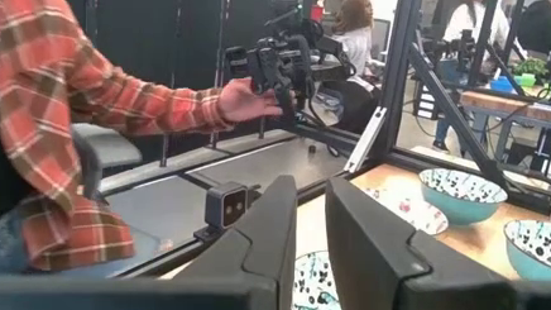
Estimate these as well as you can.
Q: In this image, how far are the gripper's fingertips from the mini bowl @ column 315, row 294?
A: approx. 30.4 cm
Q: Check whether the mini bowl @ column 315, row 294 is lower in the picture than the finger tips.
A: yes
